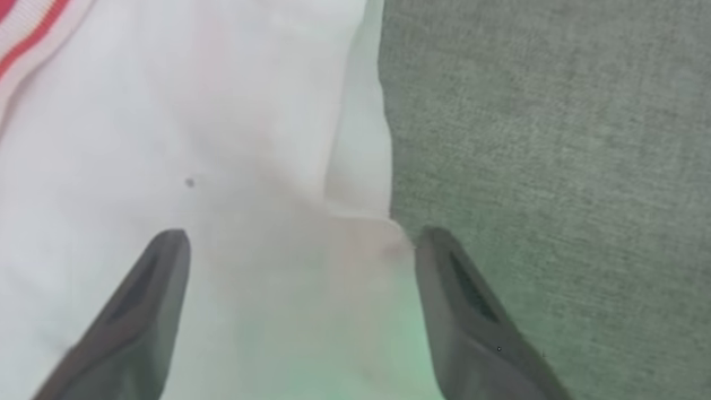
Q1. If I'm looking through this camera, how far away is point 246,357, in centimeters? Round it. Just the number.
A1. 12

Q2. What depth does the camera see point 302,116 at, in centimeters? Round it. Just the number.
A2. 12

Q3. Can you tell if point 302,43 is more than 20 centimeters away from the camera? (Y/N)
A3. N

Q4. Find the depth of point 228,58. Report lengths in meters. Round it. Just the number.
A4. 0.12

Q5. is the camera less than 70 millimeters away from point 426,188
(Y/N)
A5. N

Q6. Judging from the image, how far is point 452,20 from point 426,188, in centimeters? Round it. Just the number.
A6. 4

